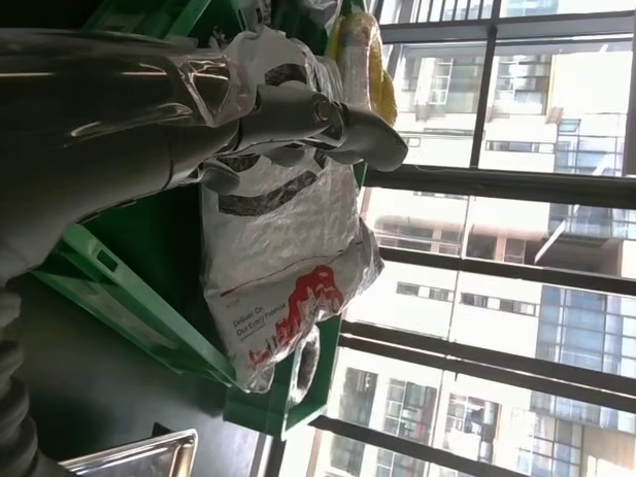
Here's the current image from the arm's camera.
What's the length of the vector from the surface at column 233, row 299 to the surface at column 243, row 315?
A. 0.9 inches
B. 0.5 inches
A
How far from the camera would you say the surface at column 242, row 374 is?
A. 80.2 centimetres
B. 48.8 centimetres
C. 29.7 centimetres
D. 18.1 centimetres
B
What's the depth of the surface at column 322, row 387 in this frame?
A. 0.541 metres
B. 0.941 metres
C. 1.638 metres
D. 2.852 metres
B
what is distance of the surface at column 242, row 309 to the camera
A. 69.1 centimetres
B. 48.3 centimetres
B
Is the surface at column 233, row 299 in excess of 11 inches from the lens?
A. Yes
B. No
A
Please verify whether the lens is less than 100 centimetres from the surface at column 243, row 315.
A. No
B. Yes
B
